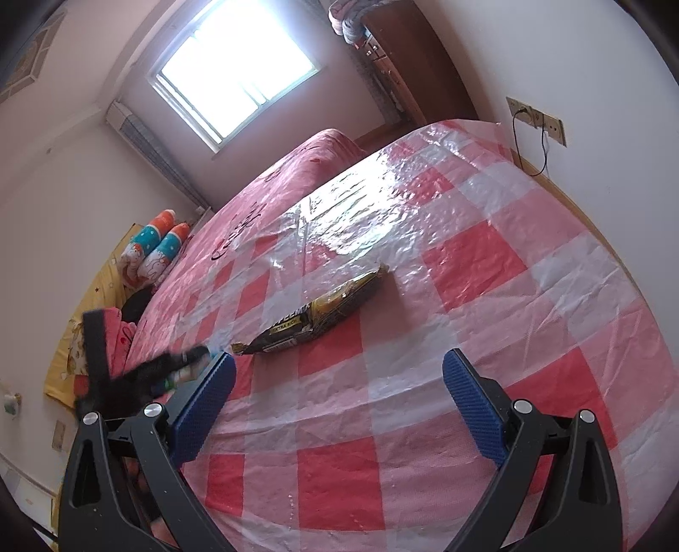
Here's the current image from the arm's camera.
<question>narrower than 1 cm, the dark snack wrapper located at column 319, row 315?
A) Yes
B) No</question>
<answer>B) No</answer>
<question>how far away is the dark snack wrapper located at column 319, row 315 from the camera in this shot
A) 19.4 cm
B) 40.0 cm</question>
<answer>A) 19.4 cm</answer>
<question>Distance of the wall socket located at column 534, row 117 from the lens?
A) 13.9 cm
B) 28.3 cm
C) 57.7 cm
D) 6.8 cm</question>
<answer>C) 57.7 cm</answer>
